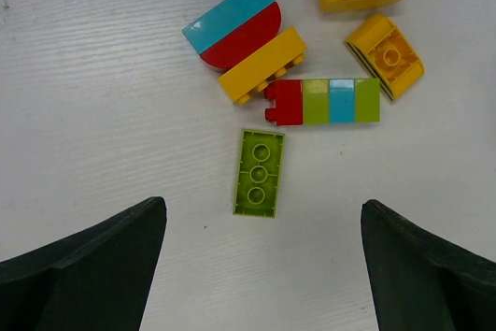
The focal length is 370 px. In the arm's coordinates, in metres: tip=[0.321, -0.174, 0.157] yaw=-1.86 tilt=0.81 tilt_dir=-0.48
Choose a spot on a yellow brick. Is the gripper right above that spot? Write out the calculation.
Yellow brick: pixel (270, 63)
Going straight down, the gripper lands at: (236, 172)
Gap right in the picture: about 0.022 m
Gap up in the picture: about 0.076 m
Picture right, in the arm's axes = (cos(yaw), sin(yaw)) = (cos(-1.86), sin(-1.86)) = (-0.285, -0.958)
Picture up, in the arm's axes = (-sin(yaw), cos(yaw)) = (0.958, -0.285)
Move = gap right * picture right + gap up * picture up = 0.022 * (-0.285, -0.958) + 0.076 * (0.958, -0.285) = (0.067, -0.043) m
Target = tip + move = (0.321, -0.174) + (0.067, -0.043) = (0.388, -0.217) m
Length of the move = sqrt(0.067^2 + (-0.043)^2) = 0.080 m
Lined up (within 0.02 m)? 0.080 >= 0.02, so no
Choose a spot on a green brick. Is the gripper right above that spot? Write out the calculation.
Green brick: pixel (262, 149)
Going straight down, the gripper lands at: (236, 172)
Gap right in the picture: about 0.020 m
Gap up in the picture: about 0.017 m
Picture right, in the arm's axes = (cos(yaw), sin(yaw)) = (cos(-1.86), sin(-1.86)) = (-0.285, -0.958)
Picture up, in the arm's axes = (-sin(yaw), cos(yaw)) = (0.958, -0.285)
Move = gap right * picture right + gap up * picture up = 0.020 * (-0.285, -0.958) + 0.017 * (0.958, -0.285) = (0.011, -0.024) m
Target = tip + move = (0.321, -0.174) + (0.011, -0.024) = (0.332, -0.198) m
Length of the move = sqrt(0.011^2 + (-0.024)^2) = 0.026 m
Lined up (within 0.02 m)? 0.026 >= 0.02, so no
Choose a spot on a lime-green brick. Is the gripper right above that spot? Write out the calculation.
Lime-green brick: pixel (316, 89)
Going straight down, the gripper lands at: (236, 172)
Gap right in the picture: about 0.054 m
Gap up in the picture: about 0.059 m
Picture right, in the arm's axes = (cos(yaw), sin(yaw)) = (cos(-1.86), sin(-1.86)) = (-0.285, -0.958)
Picture up, in the arm's axes = (-sin(yaw), cos(yaw)) = (0.958, -0.285)
Move = gap right * picture right + gap up * picture up = 0.054 * (-0.285, -0.958) + 0.059 * (0.958, -0.285) = (0.041, -0.069) m
Target = tip + move = (0.321, -0.174) + (0.041, -0.069) = (0.362, -0.243) m
Length of the move = sqrt(0.041^2 + (-0.069)^2) = 0.080 m
Lined up (within 0.02 m)? 0.080 >= 0.02, so no
